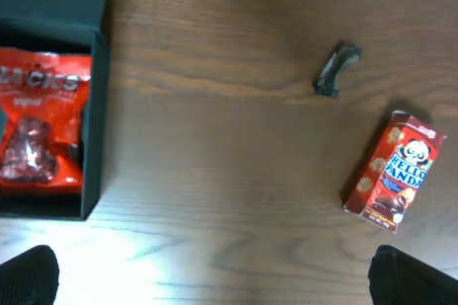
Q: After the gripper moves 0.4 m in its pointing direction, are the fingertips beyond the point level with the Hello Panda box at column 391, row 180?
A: yes
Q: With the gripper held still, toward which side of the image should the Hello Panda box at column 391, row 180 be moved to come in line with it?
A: left
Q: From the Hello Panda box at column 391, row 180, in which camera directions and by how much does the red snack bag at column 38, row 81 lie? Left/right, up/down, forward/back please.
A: left by 0.401 m; up by 0.106 m; back by 0.082 m
